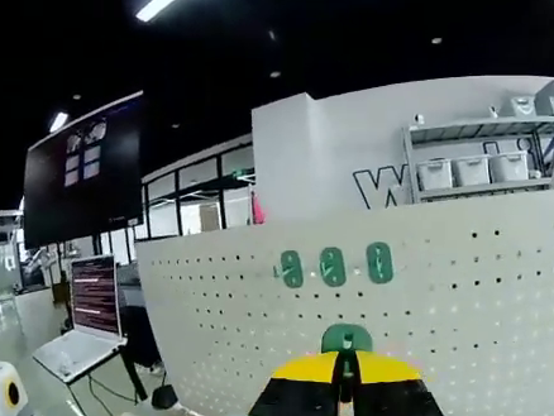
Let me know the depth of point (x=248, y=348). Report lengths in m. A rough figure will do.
0.34

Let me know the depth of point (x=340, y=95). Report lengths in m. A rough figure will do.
2.80

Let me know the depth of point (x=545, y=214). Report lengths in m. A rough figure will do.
0.17

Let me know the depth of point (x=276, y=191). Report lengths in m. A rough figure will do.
2.89

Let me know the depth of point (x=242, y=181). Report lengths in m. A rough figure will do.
4.02

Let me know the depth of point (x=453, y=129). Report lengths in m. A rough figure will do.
1.86

